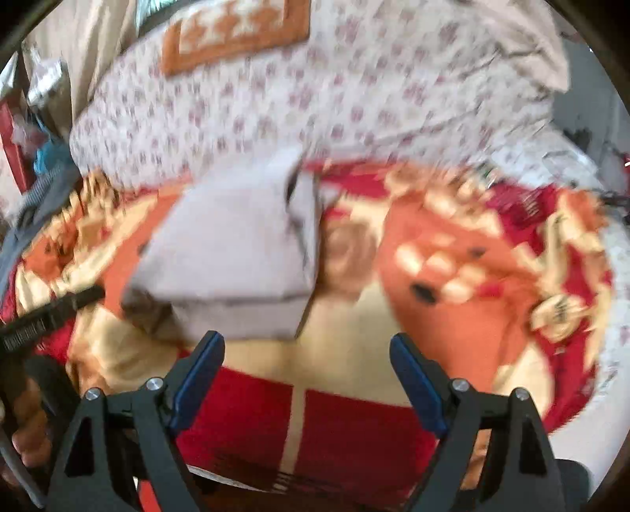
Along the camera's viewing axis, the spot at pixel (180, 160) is 49.9 centimeters out.
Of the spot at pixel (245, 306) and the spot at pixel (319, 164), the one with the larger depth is the spot at pixel (319, 164).
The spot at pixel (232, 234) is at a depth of 21.7 centimeters.
